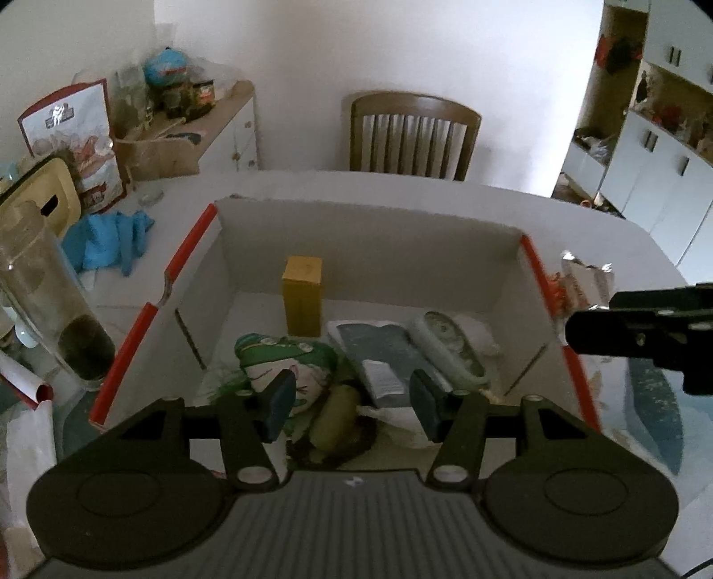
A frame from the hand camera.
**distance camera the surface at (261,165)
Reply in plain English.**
Along the camera's viewing axis, the surface at (261,165) is 44.9 in out.

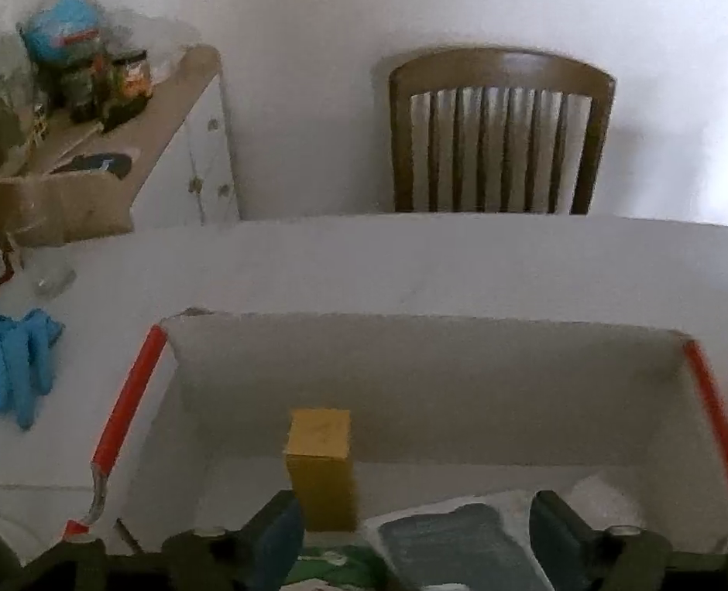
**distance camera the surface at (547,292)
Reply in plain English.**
Along the camera's viewing axis, the surface at (547,292) is 18.2 in out.

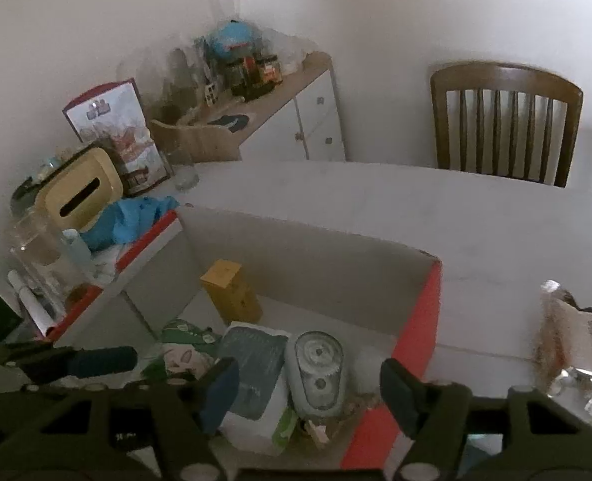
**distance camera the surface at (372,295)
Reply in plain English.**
Along the camera's viewing axis, the surface at (372,295) is 11.9 in out.

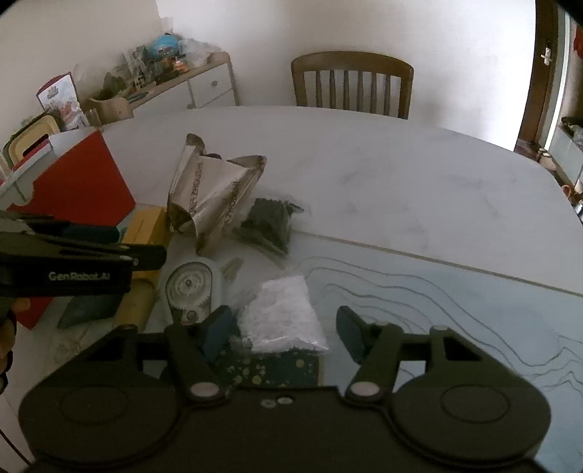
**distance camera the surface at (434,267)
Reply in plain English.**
Along the camera's viewing axis, the surface at (434,267) is 7.5 in out.

